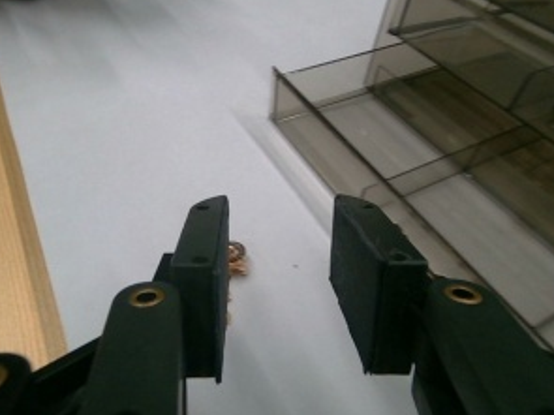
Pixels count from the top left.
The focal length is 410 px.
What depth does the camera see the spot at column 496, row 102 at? 18.2 cm
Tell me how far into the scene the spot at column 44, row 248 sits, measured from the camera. 15.3 cm
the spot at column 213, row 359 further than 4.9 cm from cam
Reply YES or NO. YES
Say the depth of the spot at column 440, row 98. 21.4 cm
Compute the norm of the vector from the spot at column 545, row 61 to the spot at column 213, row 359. 16.5 cm
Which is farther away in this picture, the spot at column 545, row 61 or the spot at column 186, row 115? the spot at column 186, row 115
